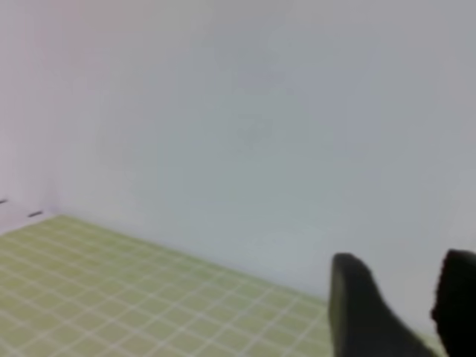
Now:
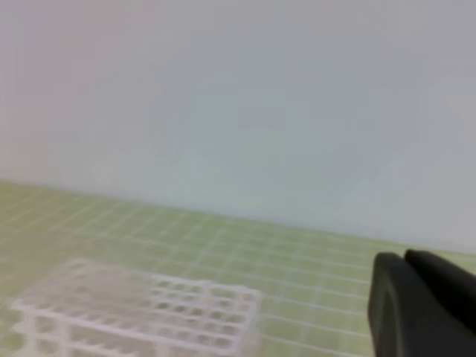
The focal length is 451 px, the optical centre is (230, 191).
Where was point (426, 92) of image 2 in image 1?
out of view
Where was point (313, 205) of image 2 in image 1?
out of view
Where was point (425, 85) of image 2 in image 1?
out of view
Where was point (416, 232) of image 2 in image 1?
out of view
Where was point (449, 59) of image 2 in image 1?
out of view
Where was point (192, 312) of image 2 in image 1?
out of view
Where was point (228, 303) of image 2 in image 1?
out of view
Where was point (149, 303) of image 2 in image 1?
out of view
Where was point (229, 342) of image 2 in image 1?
out of view
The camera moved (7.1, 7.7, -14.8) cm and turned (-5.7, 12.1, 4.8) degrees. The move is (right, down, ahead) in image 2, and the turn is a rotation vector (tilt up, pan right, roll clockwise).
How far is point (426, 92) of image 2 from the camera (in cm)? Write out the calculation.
Match in image 1: out of view, so can't triangulate
Depth ≈ 62.0 cm
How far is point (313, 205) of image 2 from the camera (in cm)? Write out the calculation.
Match in image 1: out of view, so can't triangulate
Depth ≈ 75.8 cm
